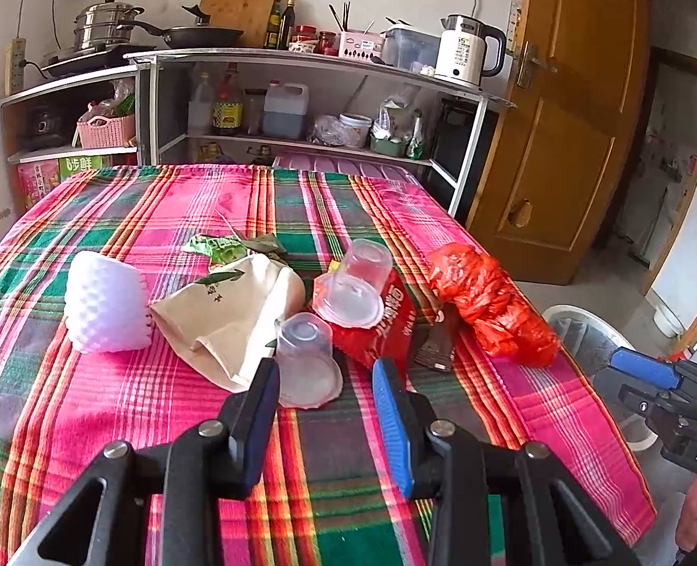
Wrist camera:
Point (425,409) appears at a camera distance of 3.5 inches.
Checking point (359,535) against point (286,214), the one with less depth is point (359,535).
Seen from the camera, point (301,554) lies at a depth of 4.1 inches.
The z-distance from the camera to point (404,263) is 12.4 inches.
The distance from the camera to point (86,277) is 5.7 inches.
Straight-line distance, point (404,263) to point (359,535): 9.6 inches.
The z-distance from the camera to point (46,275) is 7.7 inches.
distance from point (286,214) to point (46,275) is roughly 10.4 inches
